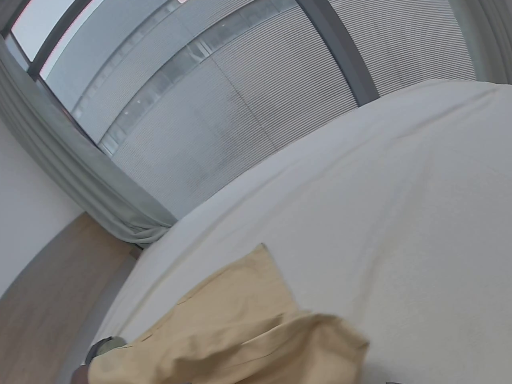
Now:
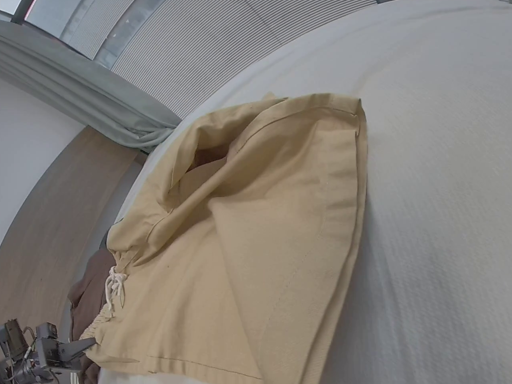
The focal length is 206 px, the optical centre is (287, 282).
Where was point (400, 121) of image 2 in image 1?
[419, 378]
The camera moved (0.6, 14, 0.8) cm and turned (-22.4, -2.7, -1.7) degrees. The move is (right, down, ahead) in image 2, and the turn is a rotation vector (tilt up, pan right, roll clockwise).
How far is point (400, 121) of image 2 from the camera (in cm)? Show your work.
In image 1: (419, 378)
Lens distortion: too large to triangulate
Estimated depth ≈ 11.9 cm
